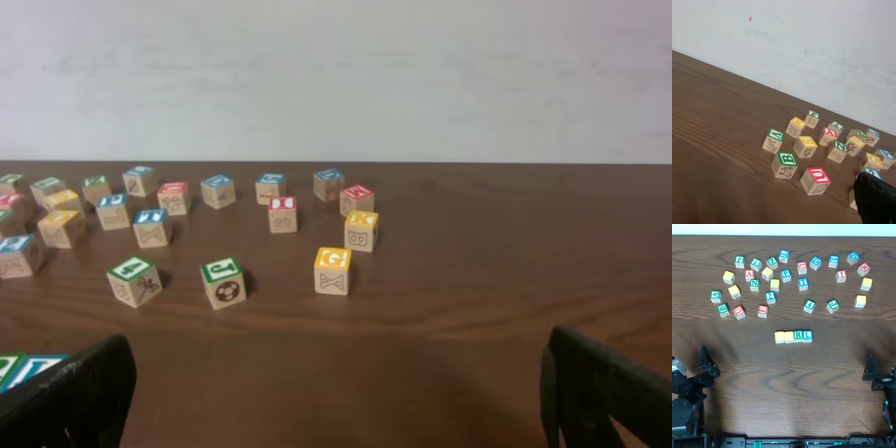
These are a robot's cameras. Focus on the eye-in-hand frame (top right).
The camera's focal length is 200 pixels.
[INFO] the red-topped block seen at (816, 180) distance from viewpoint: 31cm
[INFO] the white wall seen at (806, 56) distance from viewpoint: 58cm
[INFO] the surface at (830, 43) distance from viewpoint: 56cm
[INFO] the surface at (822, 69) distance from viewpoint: 59cm
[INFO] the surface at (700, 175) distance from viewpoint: 27cm
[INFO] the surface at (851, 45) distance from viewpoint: 55cm
